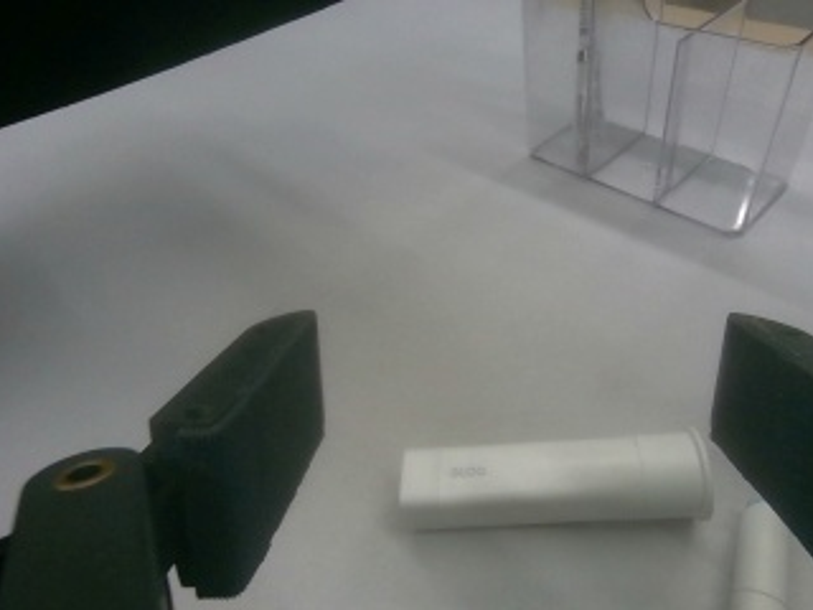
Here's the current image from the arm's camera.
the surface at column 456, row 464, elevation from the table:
2.2 centimeters
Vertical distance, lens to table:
17.2 centimeters
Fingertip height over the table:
8.6 centimeters
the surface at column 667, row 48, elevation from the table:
7.8 centimeters
